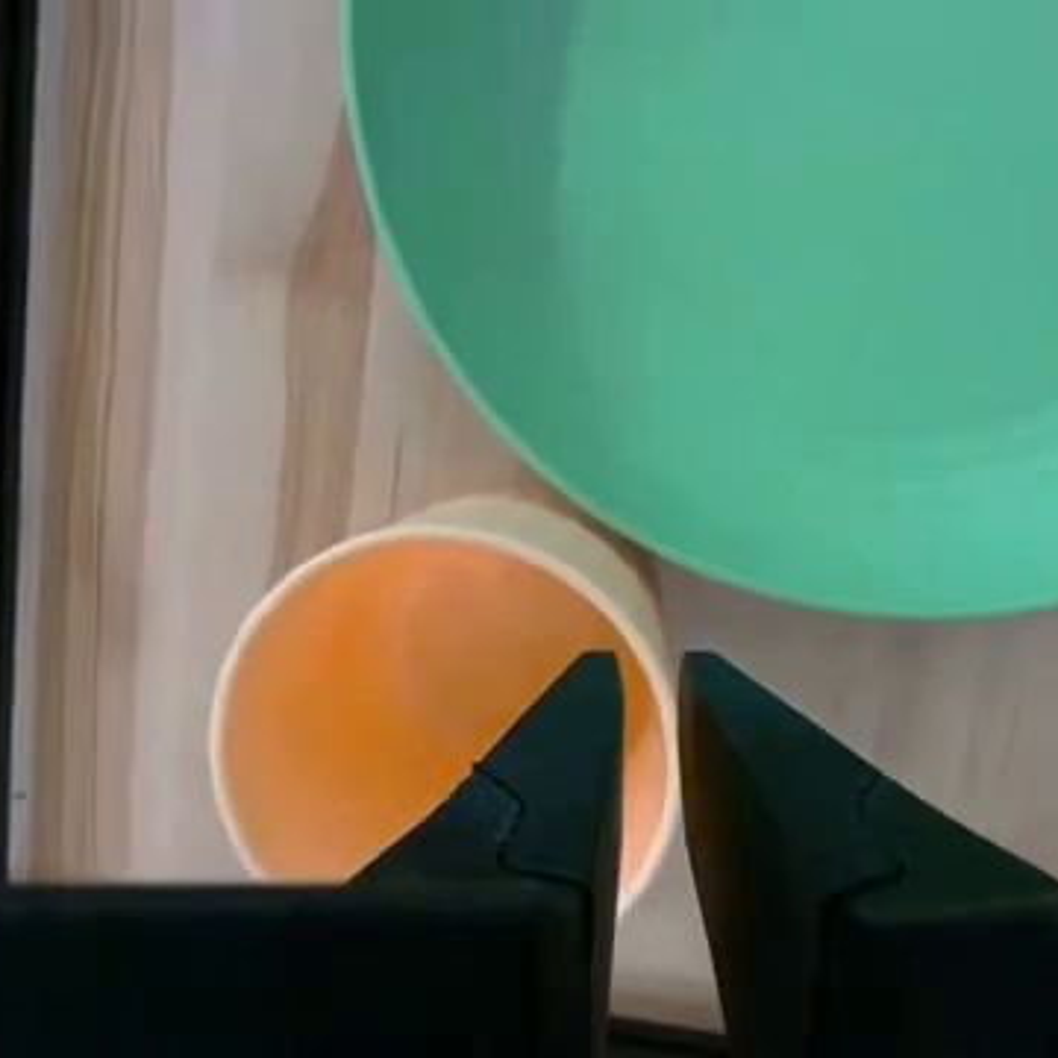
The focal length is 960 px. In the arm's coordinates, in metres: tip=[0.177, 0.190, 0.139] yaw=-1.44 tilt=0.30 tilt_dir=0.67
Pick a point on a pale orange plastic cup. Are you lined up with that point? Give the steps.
Pale orange plastic cup: pixel (412, 636)
Spot straight below the gripper: (695, 580)
Error right in the picture ~ -0.068 m
Error up in the picture ~ -0.016 m
Picture right, in the arm's axes = (cos(yaw), sin(yaw)) = (cos(-1.44), sin(-1.44)) = (0.130, -0.991)
Picture up, in the arm's axes = (-sin(yaw), cos(yaw)) = (0.991, 0.130)
Move = error right * picture right + error up * picture up = -0.068 * (0.130, -0.991) + (-0.016) * (0.991, 0.130) = (-0.025, 0.065) m
New position = tip + move = (0.177, 0.190) + (-0.025, 0.065) = (0.152, 0.255) m
Distance to move = sqrt((-0.025)**2 + 0.065**2) = 0.070 m
Lined up (within 0.02 m)? 0.070 >= 0.02, so no
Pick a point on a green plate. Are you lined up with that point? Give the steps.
Green plate: pixel (936, 295)
Spot straight below the gripper: (695, 580)
Error right in the picture ~ 0.056 m
Error up in the picture ~ 0.065 m
Picture right, in the arm's axes = (cos(yaw), sin(yaw)) = (cos(-1.44), sin(-1.44)) = (0.130, -0.991)
Picture up, in the arm's axes = (-sin(yaw), cos(yaw)) = (0.991, 0.130)
Move = error right * picture right + error up * picture up = 0.056 * (0.130, -0.991) + 0.065 * (0.991, 0.130) = (0.072, -0.047) m
New position = tip + move = (0.177, 0.190) + (0.072, -0.047) = (0.249, 0.143) m
Distance to move = sqrt(0.072**2 + (-0.047)**2) = 0.086 m
Lined up (within 0.02 m)? 0.086 >= 0.02, so no
